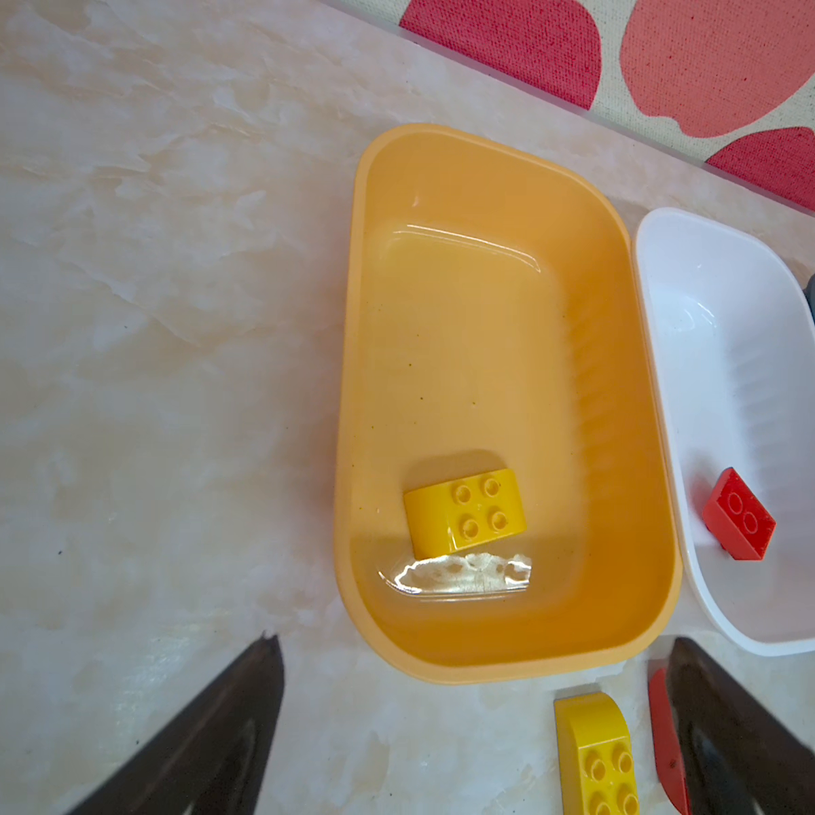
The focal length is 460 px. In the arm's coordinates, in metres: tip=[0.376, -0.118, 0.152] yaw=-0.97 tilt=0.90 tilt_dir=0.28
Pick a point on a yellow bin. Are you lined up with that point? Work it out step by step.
Yellow bin: pixel (467, 318)
Where the gripper would land if lowered straight down: (390, 632)
Offset right in the picture ≈ 0.051 m
Offset up in the picture ≈ 0.161 m
Picture right, in the arm's axes = (cos(yaw), sin(yaw)) = (cos(-0.97), sin(-0.97)) = (0.565, -0.825)
Picture up, in the arm's axes = (-sin(yaw), cos(yaw)) = (0.825, 0.565)
Move = offset right × picture right + offset up × picture up = 0.051 × (0.565, -0.825) + 0.161 × (0.825, 0.565) = (0.162, 0.049) m
Goal = tip + move = (0.376, -0.118) + (0.162, 0.049) = (0.538, -0.069) m
Length of the move = √(0.162² + 0.049²) = 0.169 m
Lined up (within 0.02 m)? 0.169 ≥ 0.02, so no
